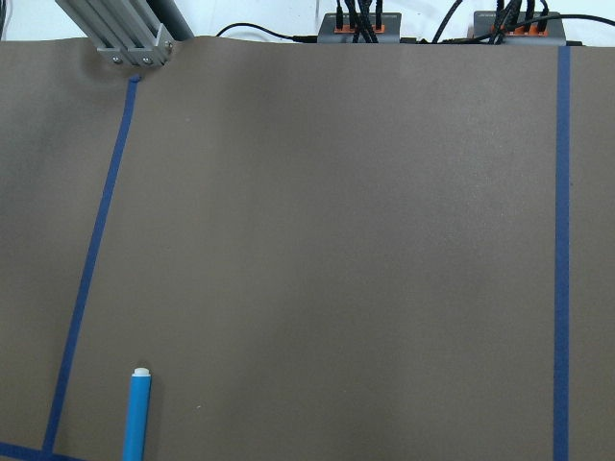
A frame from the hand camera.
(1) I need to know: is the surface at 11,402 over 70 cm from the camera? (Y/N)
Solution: N
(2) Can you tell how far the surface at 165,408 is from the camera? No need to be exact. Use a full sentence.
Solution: The surface at 165,408 lies at roughly 36 cm from the camera.
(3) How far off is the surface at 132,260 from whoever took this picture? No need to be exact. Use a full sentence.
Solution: Along the camera's viewing axis, the surface at 132,260 is 40 cm out.
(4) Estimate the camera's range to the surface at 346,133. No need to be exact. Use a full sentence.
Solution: The surface at 346,133 is at a depth of 40 cm.
